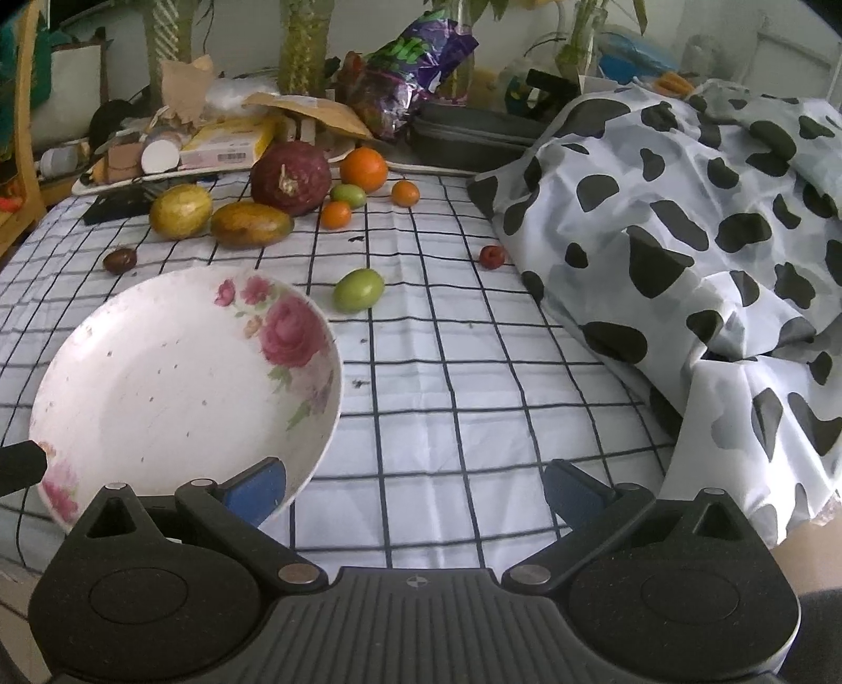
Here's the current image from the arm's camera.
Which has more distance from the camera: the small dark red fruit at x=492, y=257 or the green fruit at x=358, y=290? The small dark red fruit
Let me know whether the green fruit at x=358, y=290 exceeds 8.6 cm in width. No
